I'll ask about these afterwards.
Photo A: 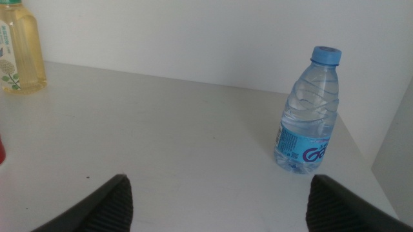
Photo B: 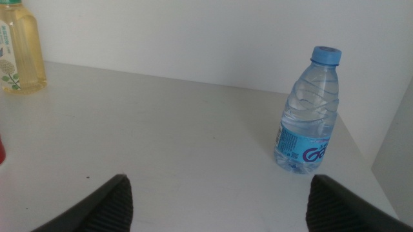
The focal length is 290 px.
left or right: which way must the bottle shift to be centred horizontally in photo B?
left

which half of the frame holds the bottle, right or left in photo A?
right

